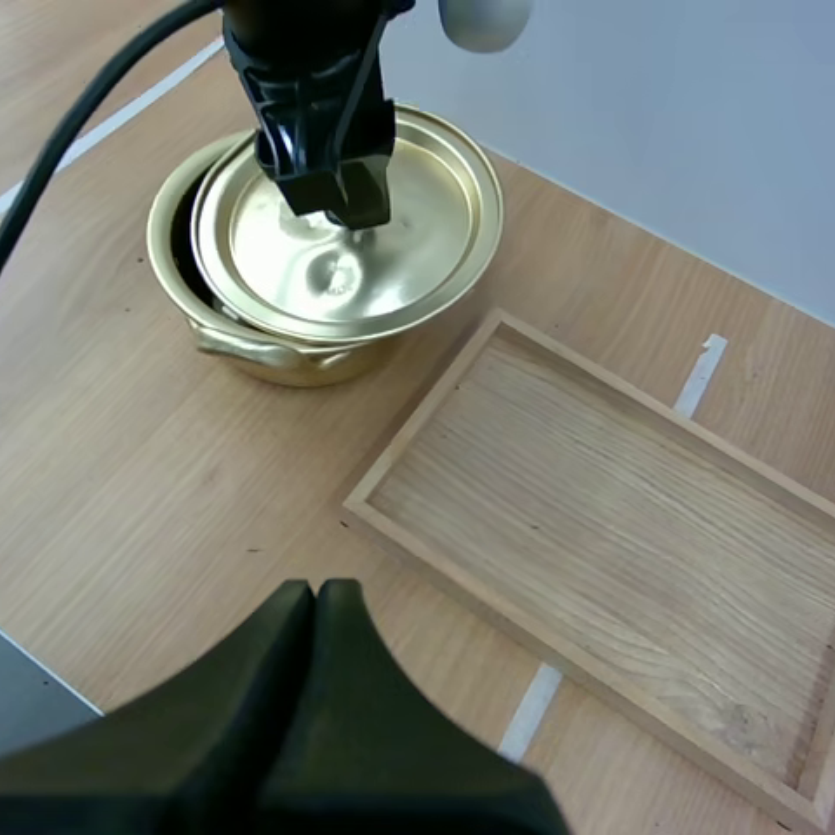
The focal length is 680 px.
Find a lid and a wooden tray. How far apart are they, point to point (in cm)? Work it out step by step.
Lid: pixel (305, 277), depth ~ 34.7 cm
Wooden tray: pixel (714, 599), depth ~ 35.5 cm
Difference across the image ~ 27.3 cm
Depth difference = 35.5 - 34.7 = 0.8 cm
Total distance = sqrt(difference across the image**2 + depth difference**2) = sqrt(27.3**2 + 0.8**2) = 27.3 cm
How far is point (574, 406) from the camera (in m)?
0.403
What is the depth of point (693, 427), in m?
0.386
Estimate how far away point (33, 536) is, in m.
0.346
